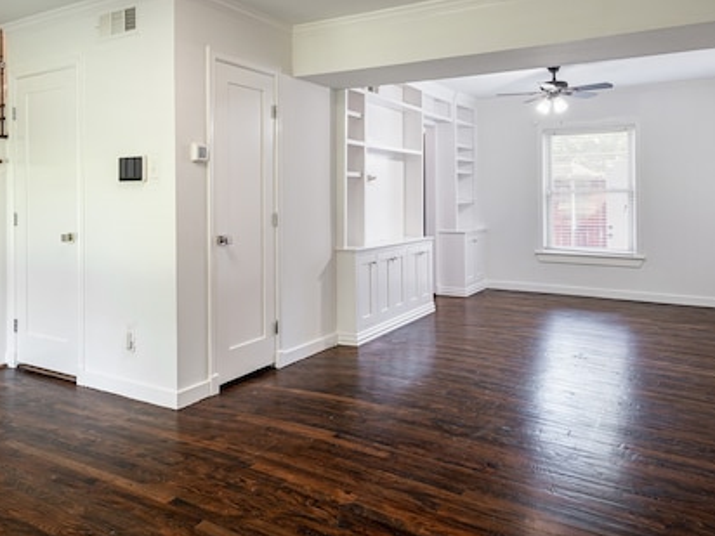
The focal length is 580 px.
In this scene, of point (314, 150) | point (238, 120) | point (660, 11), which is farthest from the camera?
point (314, 150)

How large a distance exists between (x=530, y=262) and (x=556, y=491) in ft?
19.2

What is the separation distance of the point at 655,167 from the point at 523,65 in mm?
4079

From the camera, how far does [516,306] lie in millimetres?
7115

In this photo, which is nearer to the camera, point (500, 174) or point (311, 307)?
point (311, 307)

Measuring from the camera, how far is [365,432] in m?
3.28

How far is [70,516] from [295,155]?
9.80 ft

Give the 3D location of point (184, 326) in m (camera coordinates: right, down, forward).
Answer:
(-1.08, 0.36, 3.60)

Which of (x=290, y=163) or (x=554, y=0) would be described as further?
(x=290, y=163)

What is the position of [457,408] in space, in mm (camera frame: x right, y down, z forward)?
(604, 854, 3672)

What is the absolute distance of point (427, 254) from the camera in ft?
21.5

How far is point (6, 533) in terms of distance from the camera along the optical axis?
2.23 m

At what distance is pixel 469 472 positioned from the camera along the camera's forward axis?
282cm

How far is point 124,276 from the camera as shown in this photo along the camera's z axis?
3726 mm

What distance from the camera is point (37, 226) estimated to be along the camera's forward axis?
4.17 meters

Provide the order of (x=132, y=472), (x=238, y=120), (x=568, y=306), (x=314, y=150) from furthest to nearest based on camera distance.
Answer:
(x=568, y=306)
(x=314, y=150)
(x=238, y=120)
(x=132, y=472)

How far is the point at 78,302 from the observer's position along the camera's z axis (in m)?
3.97

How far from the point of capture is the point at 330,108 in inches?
197

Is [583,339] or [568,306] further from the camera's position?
[568,306]

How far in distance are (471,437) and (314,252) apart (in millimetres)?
2180

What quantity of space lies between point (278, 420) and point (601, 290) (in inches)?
223

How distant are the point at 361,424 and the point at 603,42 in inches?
107

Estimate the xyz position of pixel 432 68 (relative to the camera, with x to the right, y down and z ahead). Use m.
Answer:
(0.55, -1.46, 4.19)
